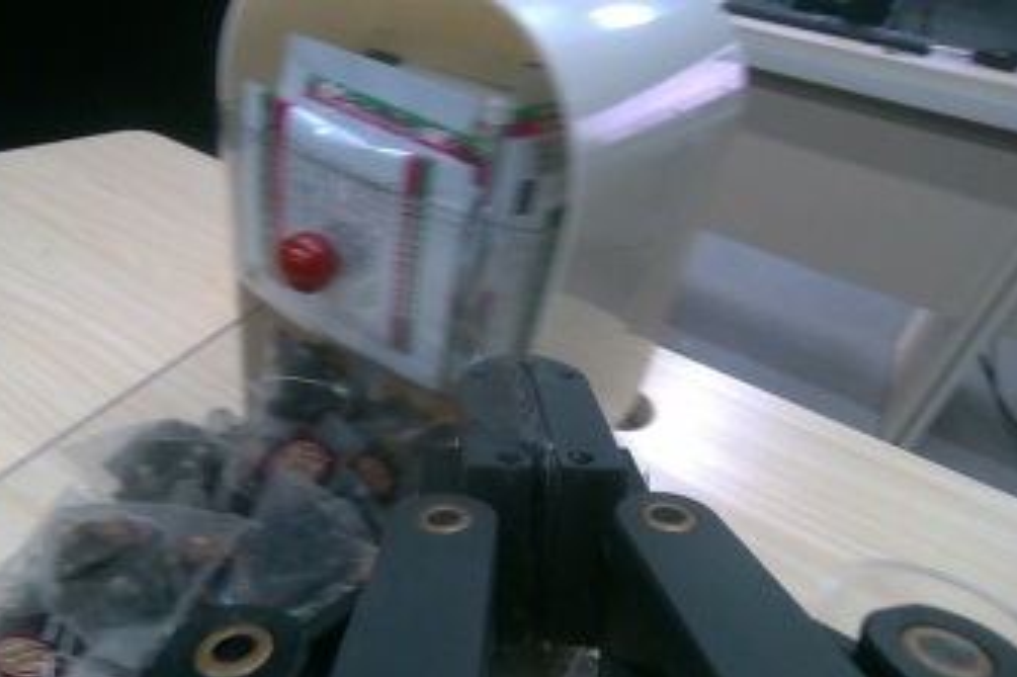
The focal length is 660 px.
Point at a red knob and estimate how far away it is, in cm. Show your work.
Position in the image: (305, 250)
Edge pixels: (283, 239), (326, 282)
Size in pixels = sqrt((326 - 283)^2 + (282 - 239)^2) = 61 px
Actual size ≈ 1.7 cm
Depth = focal length * actual size / size in pixels = 660 * 1.7 / 61 = 18.4 cm
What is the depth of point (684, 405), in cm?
39.4
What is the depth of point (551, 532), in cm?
8.1
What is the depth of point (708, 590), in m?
0.060
